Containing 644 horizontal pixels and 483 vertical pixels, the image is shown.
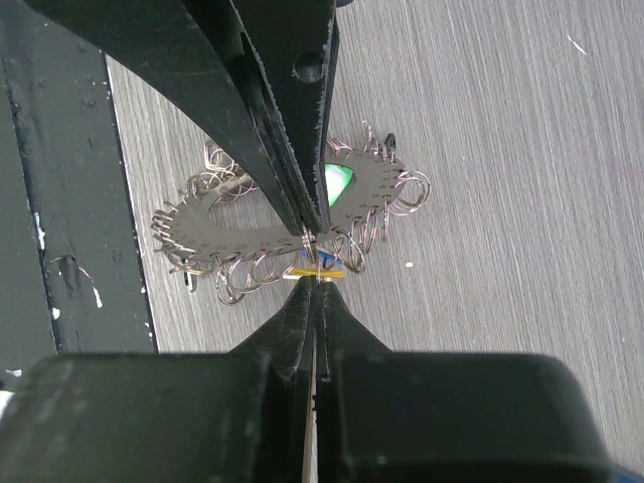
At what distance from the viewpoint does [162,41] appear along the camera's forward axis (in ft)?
0.248

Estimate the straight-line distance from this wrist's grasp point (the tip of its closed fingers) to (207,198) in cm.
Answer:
15.3

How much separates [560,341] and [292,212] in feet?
0.953

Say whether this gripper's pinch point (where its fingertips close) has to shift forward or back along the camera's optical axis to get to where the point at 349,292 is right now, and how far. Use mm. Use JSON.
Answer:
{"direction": "forward", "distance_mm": 143}

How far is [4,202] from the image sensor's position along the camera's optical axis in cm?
25.2

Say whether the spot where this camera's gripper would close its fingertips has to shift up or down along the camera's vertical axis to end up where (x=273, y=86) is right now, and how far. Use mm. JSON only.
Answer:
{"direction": "up", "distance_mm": 54}

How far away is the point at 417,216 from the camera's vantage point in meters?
0.303

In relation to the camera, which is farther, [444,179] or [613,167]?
[613,167]

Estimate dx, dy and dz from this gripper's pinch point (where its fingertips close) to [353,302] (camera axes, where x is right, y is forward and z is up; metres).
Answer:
(0.025, 0.144, -0.027)

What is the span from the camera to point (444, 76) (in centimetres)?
30.9

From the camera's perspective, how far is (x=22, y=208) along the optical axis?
0.254 meters

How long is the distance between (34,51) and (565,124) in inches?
15.72

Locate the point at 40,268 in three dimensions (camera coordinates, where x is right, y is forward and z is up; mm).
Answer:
(-185, 255, -18)

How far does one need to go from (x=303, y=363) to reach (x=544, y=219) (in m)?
0.314

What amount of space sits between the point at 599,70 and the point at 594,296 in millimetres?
192

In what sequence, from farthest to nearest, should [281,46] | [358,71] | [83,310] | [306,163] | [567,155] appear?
1. [567,155]
2. [358,71]
3. [83,310]
4. [306,163]
5. [281,46]

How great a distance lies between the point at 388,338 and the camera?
0.975 feet

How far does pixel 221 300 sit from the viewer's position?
27.3 centimetres

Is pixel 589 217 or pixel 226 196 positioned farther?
pixel 589 217

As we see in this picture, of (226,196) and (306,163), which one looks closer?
(306,163)

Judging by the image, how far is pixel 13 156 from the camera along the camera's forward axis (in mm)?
253

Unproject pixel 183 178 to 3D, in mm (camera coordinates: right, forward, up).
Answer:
(-97, 274, 43)

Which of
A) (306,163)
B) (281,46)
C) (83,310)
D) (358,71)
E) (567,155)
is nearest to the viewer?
(281,46)

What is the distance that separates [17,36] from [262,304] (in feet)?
0.782

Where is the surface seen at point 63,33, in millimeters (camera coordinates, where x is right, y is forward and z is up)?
(-174, 261, 139)

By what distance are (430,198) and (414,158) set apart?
0.033 meters

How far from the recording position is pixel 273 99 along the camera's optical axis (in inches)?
3.84
